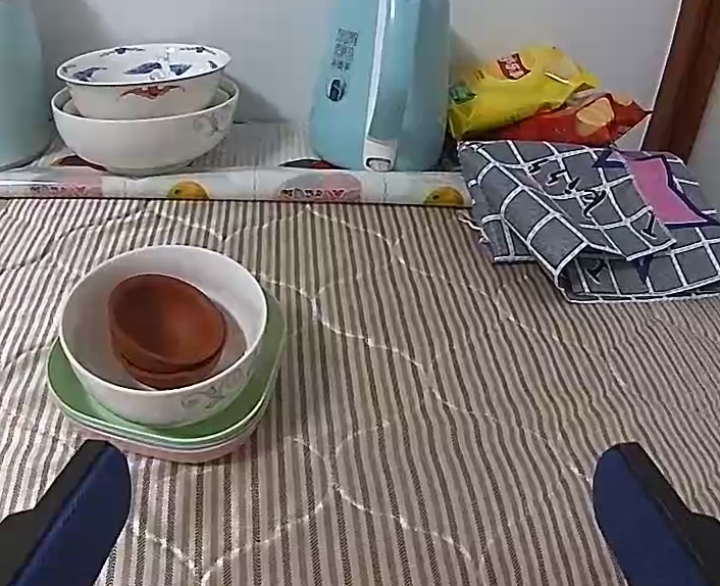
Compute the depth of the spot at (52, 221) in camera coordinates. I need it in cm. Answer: The spot at (52, 221) sits 52.4 cm from the camera.
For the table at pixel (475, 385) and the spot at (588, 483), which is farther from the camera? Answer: Given the table at pixel (475, 385) and the spot at (588, 483), the farther one from the lens is the table at pixel (475, 385).
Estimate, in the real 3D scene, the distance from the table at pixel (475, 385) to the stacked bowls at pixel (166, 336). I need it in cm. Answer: distance from the table at pixel (475, 385) to the stacked bowls at pixel (166, 336) is roughly 21.1 cm
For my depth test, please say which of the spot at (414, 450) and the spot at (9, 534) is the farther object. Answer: As for the spot at (414, 450) and the spot at (9, 534), the farther away is the spot at (414, 450).
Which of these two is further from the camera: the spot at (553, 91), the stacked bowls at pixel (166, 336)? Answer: Comparing the stacked bowls at pixel (166, 336) and the spot at (553, 91), the more distant object is the spot at (553, 91).
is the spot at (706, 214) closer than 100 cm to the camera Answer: Yes
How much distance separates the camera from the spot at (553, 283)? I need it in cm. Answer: The spot at (553, 283) lies at roughly 53.6 cm from the camera.
